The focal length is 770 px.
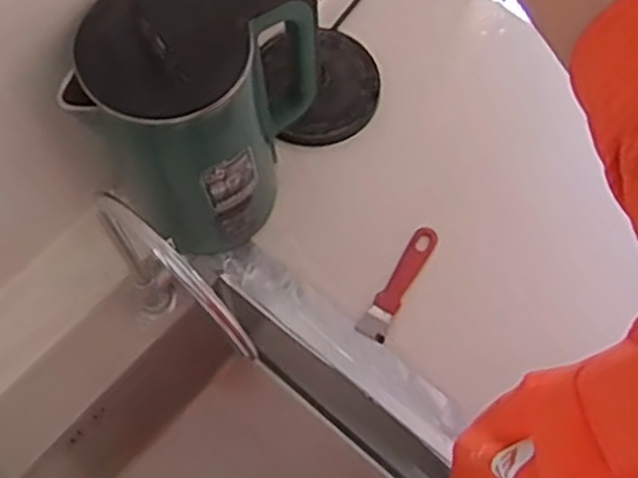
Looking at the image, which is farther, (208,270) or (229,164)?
(208,270)

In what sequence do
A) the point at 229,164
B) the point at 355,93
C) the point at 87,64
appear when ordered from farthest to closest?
the point at 355,93, the point at 229,164, the point at 87,64

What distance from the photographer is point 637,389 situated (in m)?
0.213

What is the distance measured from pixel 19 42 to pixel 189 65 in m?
0.222

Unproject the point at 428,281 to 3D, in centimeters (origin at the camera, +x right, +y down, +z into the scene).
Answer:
(10.2, 4.0, 71.4)

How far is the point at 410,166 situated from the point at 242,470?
2.550 ft

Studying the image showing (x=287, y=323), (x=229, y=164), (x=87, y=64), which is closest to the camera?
(x=87, y=64)

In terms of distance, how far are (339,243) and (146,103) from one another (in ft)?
0.897

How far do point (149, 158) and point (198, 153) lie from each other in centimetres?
4.3

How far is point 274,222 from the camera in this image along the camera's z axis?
0.766 meters

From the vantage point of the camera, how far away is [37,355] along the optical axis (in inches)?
29.23

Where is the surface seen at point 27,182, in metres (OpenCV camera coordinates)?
(-0.274, -0.053, 0.727)

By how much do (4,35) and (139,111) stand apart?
0.731 feet

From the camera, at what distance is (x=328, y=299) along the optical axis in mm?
726

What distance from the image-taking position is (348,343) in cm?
70.3

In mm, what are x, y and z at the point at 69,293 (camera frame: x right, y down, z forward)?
(-246, 54, 759)

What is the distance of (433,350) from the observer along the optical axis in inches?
26.97

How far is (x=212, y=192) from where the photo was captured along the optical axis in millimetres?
648

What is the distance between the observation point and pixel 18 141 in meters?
0.716

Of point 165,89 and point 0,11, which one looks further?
point 0,11

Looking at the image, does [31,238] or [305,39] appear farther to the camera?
[31,238]

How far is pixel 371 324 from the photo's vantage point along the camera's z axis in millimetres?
711

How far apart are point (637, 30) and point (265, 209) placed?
57.0cm
